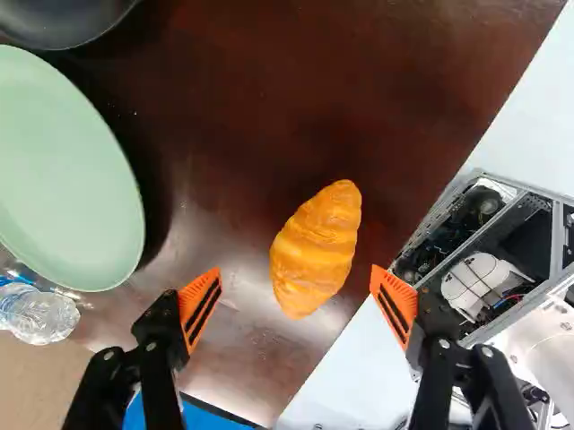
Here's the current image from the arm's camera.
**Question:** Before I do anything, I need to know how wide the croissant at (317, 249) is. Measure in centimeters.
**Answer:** About 6.5 centimeters across.

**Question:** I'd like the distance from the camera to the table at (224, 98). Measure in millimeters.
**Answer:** Its depth is about 167 millimeters.

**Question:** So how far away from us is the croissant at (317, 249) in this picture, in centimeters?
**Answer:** It's 15.9 centimeters away.

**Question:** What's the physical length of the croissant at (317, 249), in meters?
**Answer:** That's around 0.109 meters.

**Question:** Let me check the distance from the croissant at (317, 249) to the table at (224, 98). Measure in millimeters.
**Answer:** Looks like 137 millimeters.

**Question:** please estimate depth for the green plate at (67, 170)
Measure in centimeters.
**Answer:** That's 20.9 centimeters.

